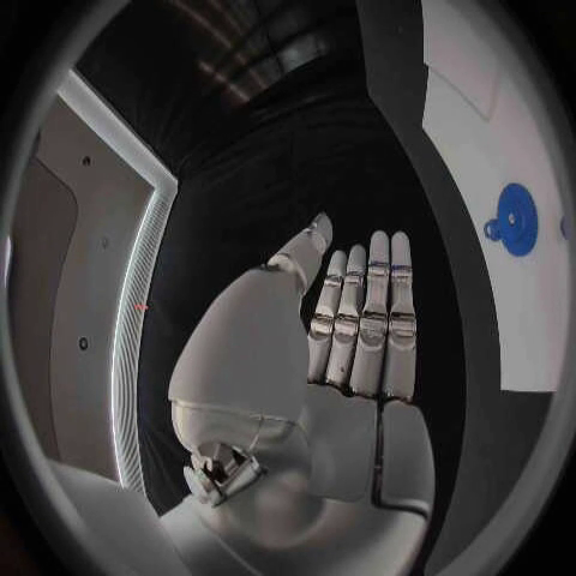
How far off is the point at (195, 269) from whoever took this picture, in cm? In camera coordinates, the point at (195, 269) has a depth of 91.3cm.
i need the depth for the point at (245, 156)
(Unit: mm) The distance between the lens and the point at (245, 156) is 1011mm.
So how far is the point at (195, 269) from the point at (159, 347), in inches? The direct distance between the point at (195, 269) and the point at (159, 347) works out to 21.6in.
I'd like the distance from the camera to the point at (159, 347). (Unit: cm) The depth of the point at (159, 347) is 90.3cm.
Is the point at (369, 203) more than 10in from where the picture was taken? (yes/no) yes
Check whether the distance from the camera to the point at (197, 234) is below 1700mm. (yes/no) yes
